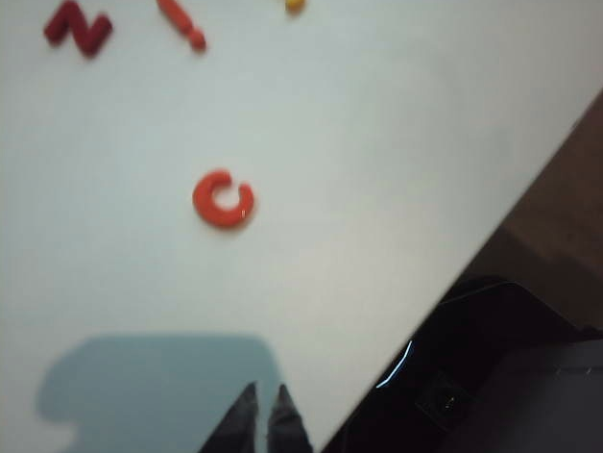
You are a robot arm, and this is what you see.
1. Give me the direct distance from the point at (232, 308) to the point at (136, 357). Answer in millimeters. Digits only.
39
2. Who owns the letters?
I can't tell from the photo who owns them.
3. For the log: distance between the dark red zigzag letter at (79, 28) and the point at (369, 127)? Answer in millimeters. Digits only.
132
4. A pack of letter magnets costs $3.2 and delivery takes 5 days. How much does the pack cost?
The pack costs $3.2.
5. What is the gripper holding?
The gripper doesn't appear to be holding anything.
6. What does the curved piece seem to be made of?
Shiny plastic, it seems
7. Can you measure the point at (256, 11) to the point at (213, 292)? Answer in millimeters. Digits only.
128
